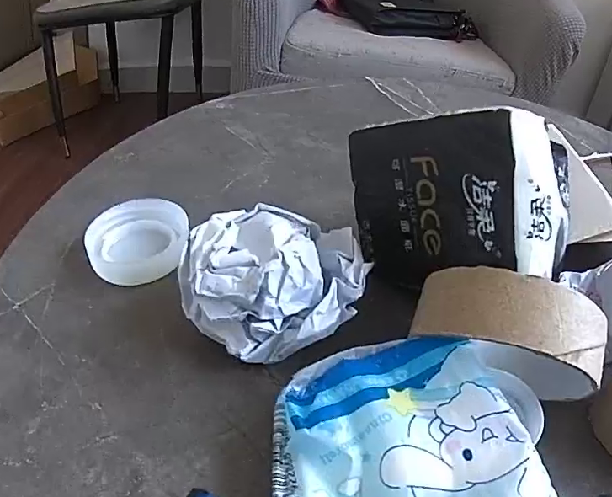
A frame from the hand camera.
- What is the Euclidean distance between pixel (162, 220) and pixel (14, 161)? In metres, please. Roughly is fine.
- ~1.45 meters.
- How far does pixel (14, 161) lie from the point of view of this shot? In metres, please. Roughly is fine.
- ~1.36 meters.
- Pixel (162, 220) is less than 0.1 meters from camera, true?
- No.
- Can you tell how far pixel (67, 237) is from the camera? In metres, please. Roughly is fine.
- ~0.20 meters.
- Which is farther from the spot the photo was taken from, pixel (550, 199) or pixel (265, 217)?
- Pixel (265, 217).
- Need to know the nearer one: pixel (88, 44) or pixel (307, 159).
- Pixel (307, 159).
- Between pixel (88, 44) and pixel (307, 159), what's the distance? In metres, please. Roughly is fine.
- ~1.73 meters.
